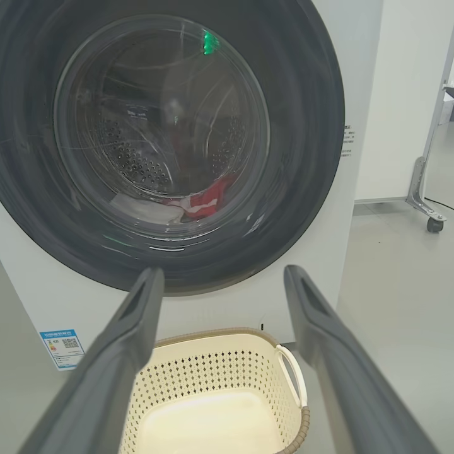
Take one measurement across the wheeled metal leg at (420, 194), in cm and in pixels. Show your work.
Actual size ≈ 23.2 cm
Endpoints: (413, 172), (434, 232)
Size in pixels = √((434 - 413)² + (232 - 172)²) = 64 px
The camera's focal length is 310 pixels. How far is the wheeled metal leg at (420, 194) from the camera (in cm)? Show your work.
Distance from the camera = focal length × actual size / size in pixels = 310 × 23.2 / 64 = 112.4 cm
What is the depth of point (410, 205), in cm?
126.0
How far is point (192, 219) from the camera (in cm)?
51.1
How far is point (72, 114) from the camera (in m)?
0.407
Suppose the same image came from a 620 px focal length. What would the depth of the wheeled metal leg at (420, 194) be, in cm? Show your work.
Distance from the camera = focal length × actual size / size in pixels = 620 × 23.2 / 64 = 224.8 cm
